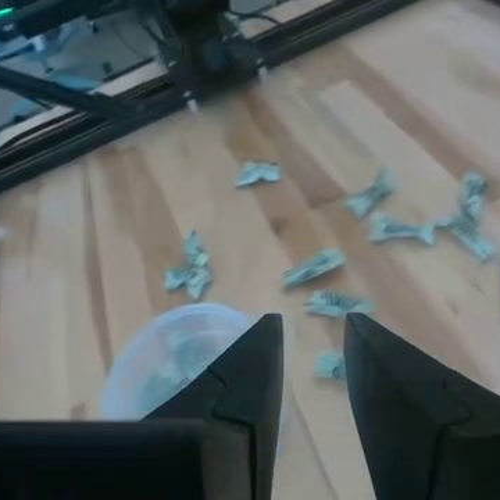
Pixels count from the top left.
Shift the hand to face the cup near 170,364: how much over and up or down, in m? Left 0.080 m / down 0.127 m.
